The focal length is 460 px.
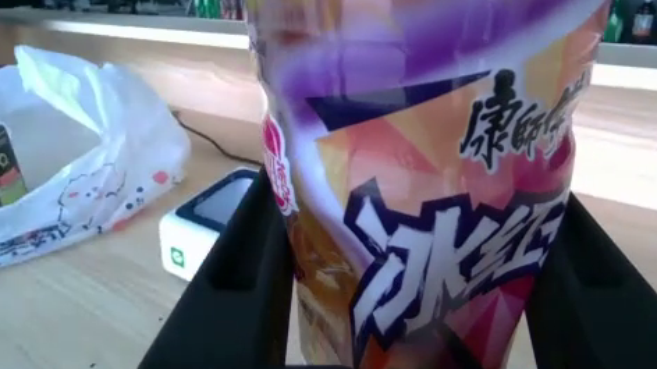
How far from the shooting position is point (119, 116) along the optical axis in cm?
44.7

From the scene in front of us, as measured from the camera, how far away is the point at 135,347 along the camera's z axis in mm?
249

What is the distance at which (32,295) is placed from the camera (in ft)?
0.956

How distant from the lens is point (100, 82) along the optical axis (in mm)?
457

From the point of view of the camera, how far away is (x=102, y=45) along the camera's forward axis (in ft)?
2.842

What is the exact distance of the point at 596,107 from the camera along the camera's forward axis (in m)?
0.391

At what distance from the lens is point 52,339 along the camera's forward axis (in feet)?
0.844

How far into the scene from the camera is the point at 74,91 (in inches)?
18.04

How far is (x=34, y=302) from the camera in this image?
0.286 metres
